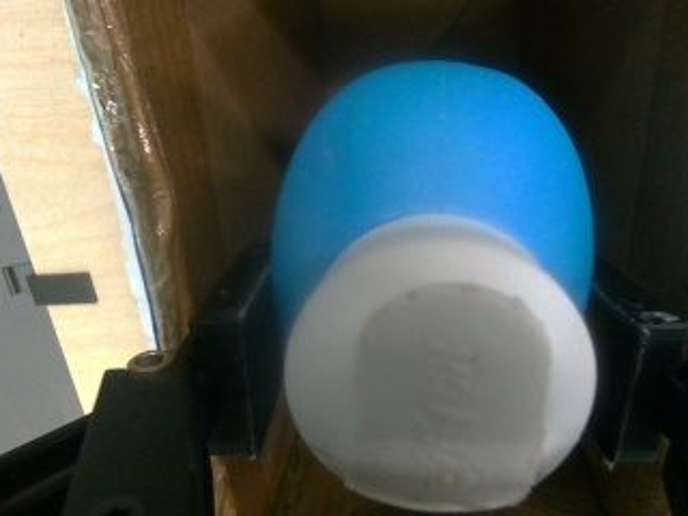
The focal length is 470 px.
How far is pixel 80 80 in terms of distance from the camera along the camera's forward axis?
259 mm

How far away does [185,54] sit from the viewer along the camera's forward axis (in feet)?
0.304

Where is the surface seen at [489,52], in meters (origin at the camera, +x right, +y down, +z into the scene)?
(0.071, -0.100, 0.224)

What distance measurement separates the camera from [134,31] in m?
0.076

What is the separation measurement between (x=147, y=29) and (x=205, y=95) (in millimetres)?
22

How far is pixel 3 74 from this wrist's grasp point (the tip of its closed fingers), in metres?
0.277

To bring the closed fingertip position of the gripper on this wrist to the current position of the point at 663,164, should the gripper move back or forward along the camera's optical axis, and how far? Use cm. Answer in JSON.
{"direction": "back", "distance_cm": 2.1}

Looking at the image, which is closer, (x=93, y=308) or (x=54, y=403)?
(x=93, y=308)

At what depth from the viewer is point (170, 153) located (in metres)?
0.085

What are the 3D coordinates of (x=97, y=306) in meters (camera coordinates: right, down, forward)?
(-0.160, 0.032, 0.312)

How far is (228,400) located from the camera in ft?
0.246

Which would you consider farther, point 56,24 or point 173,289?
point 56,24

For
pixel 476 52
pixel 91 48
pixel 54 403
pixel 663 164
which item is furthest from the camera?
pixel 54 403

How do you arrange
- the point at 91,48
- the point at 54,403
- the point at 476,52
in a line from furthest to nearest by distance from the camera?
the point at 54,403, the point at 476,52, the point at 91,48

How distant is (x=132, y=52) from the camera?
0.243 ft

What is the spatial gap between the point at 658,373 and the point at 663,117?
0.054 meters

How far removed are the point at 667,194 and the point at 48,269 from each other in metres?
0.335

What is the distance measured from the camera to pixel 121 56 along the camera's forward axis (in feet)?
0.236

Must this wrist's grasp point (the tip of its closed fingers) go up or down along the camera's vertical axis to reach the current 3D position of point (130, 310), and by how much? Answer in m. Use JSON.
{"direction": "down", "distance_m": 0.027}

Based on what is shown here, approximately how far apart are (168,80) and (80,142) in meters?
0.224

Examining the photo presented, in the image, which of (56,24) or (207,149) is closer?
(207,149)

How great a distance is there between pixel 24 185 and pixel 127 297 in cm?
8.9

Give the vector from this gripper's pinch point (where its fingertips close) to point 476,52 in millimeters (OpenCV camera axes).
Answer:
(49, -108, 112)

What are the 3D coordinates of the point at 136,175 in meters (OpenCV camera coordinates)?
(-0.033, -0.013, 0.076)

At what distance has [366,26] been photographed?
0.230 meters

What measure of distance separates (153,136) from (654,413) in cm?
9.3

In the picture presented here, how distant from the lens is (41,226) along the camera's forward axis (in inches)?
11.71
